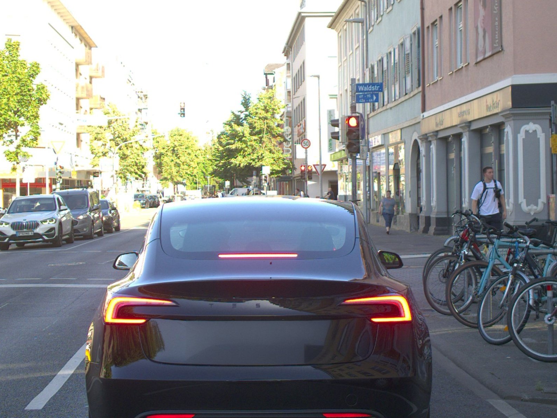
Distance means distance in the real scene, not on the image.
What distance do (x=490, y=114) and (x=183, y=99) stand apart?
3570cm

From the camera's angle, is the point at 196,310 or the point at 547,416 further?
the point at 547,416

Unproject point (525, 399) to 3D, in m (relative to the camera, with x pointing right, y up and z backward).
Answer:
(1.76, -1.35, -8.55)

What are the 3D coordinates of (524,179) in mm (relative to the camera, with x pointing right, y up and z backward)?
(5625, 677, -27411)

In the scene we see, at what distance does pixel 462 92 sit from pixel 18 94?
58.1 feet

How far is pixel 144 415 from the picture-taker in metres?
5.71

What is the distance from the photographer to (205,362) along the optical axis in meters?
5.71

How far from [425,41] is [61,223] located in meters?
15.1

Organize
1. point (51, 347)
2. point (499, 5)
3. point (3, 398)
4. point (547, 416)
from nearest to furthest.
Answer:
point (547, 416) < point (3, 398) < point (51, 347) < point (499, 5)

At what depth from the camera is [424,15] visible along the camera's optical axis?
41831 millimetres

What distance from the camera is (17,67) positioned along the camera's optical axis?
145 ft

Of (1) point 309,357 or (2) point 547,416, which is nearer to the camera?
(1) point 309,357

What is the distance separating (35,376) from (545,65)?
19750 millimetres

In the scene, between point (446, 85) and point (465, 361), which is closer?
point (465, 361)

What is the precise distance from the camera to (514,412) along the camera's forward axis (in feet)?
26.5

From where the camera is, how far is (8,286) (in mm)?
18884

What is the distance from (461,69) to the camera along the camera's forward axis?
3514 cm

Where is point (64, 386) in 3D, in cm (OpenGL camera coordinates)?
(-168, -138, -933)

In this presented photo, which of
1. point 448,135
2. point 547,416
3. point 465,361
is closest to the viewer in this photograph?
point 547,416

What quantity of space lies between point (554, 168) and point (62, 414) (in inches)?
813

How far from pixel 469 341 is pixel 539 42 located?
667 inches

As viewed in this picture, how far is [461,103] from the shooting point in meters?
34.5

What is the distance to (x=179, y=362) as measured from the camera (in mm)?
5691
